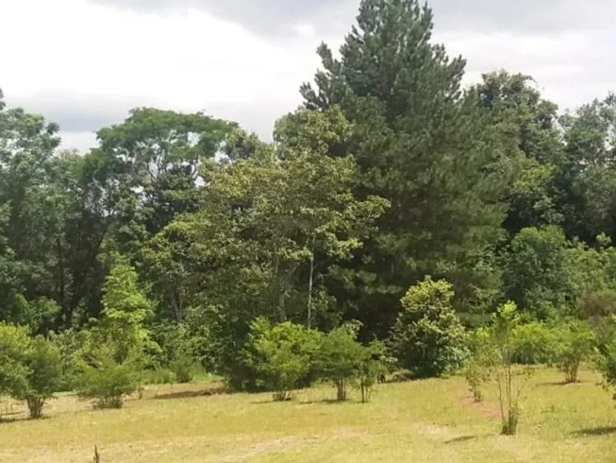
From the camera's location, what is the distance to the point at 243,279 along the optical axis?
27431mm

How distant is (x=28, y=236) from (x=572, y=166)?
97.7ft

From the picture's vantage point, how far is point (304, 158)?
26619 mm

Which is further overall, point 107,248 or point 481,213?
point 107,248

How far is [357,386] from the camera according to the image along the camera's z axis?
21.8m

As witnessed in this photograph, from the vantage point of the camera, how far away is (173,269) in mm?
38578

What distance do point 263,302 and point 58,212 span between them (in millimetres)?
16429

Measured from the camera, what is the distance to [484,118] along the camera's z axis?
105 ft

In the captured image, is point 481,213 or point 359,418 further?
point 481,213

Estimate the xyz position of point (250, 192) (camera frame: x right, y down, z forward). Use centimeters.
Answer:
(-191, -130, 2680)

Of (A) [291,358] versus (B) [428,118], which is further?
(B) [428,118]

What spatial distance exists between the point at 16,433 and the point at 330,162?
13.2 metres

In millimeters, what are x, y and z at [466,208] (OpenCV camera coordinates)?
(5639, -824, 28971)

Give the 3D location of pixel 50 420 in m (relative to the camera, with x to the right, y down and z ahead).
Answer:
(-6.60, 4.82, 20.53)

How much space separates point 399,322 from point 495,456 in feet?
52.2

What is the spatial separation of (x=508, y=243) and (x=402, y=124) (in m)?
15.2

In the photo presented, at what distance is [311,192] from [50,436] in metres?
12.5

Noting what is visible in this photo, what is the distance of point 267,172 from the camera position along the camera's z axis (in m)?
26.3

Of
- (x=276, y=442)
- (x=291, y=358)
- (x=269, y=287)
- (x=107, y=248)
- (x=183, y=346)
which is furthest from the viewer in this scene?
(x=107, y=248)

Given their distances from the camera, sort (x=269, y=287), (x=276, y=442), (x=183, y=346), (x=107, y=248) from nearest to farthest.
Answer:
(x=276, y=442) < (x=269, y=287) < (x=183, y=346) < (x=107, y=248)

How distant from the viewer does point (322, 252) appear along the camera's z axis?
28.9m

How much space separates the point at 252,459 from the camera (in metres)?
12.6

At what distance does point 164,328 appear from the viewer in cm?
3716
